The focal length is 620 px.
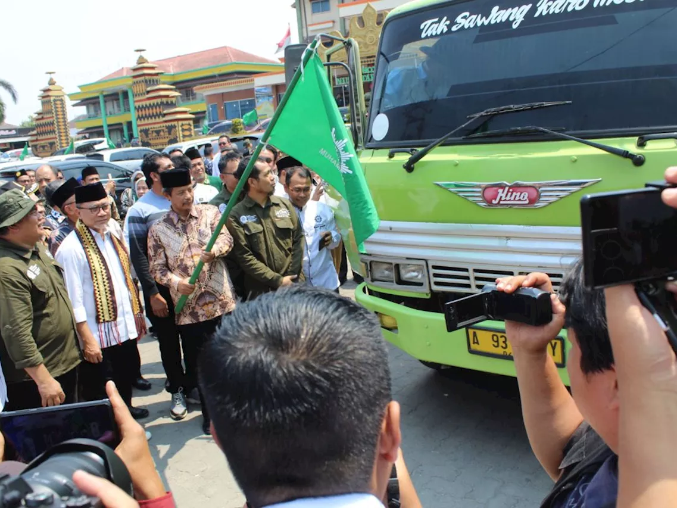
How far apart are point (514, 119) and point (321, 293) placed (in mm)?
2600

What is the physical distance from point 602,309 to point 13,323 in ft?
9.64

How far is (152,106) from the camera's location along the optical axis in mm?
33715

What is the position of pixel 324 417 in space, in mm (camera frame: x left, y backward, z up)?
(23, -973, -258)

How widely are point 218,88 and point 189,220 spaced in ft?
133

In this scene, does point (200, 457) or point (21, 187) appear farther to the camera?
point (21, 187)

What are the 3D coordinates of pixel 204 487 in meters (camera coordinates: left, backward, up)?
(0.79, -3.62, -1.38)

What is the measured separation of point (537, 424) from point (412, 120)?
2.61 m

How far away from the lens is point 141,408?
4.66 meters

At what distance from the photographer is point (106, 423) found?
3.82ft

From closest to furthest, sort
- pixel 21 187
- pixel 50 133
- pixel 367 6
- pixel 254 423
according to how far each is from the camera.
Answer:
pixel 254 423 < pixel 21 187 < pixel 367 6 < pixel 50 133

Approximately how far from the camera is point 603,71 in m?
3.29

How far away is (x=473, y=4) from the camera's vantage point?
3.88 m

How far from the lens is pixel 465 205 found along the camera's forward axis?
3.32m

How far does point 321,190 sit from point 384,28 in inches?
76.9

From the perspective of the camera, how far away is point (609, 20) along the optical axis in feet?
11.1

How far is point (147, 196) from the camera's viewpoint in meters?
4.75

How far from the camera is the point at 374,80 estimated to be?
4.34 m

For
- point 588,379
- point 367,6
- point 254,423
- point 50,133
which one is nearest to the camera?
point 254,423

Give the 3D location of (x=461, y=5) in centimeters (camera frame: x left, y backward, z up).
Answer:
(-78, -392, 158)

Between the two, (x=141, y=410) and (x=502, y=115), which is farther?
(x=141, y=410)

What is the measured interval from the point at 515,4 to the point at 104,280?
304 cm

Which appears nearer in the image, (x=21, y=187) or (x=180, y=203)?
(x=180, y=203)
